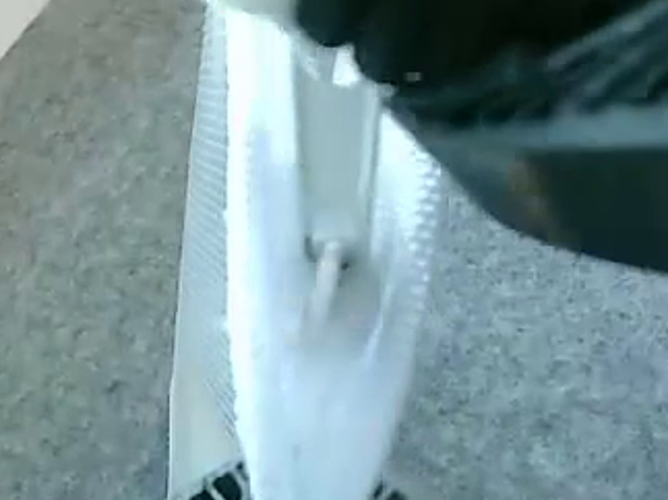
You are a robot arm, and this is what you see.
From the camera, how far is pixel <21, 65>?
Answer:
48.8 centimeters
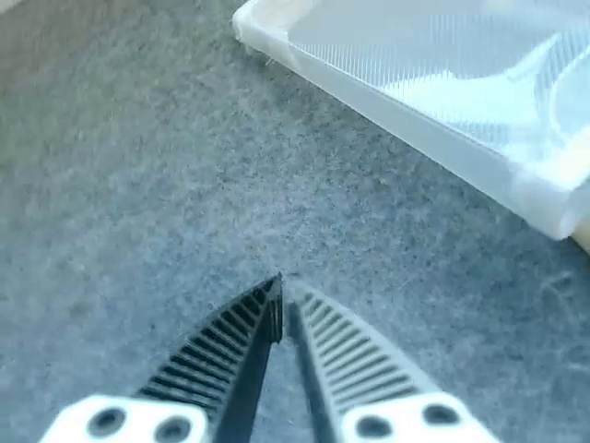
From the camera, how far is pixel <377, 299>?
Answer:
19.3 centimeters
